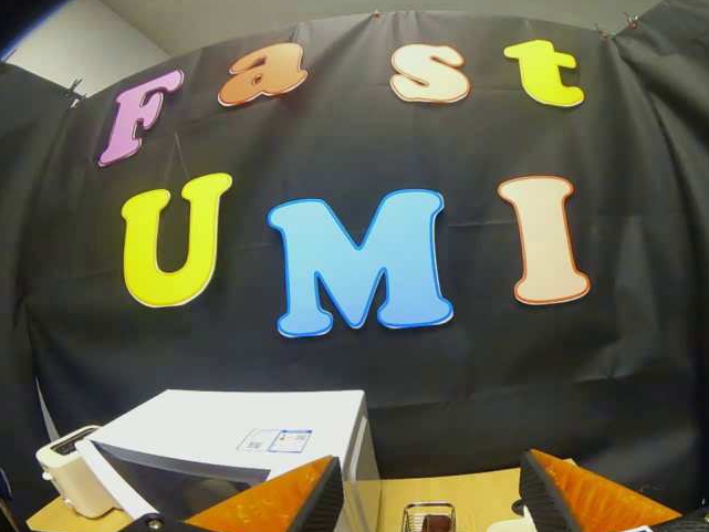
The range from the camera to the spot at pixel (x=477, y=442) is 60.9 cm.
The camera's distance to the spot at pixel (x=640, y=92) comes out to 60.0 cm.
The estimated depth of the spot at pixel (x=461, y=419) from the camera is 62.2 cm.
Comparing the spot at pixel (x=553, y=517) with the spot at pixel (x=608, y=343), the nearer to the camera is the spot at pixel (x=553, y=517).
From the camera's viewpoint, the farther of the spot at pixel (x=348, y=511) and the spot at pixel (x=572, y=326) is the spot at pixel (x=572, y=326).
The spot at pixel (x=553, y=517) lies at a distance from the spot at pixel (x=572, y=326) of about 65.6 cm.
